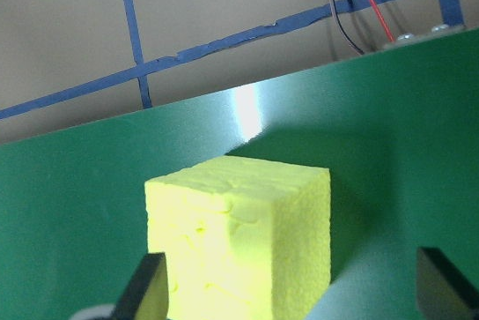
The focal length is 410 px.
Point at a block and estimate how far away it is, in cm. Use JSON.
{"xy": [239, 242], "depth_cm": 15.4}
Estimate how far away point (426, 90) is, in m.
0.170
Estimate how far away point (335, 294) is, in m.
0.196
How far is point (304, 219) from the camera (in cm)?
17.0
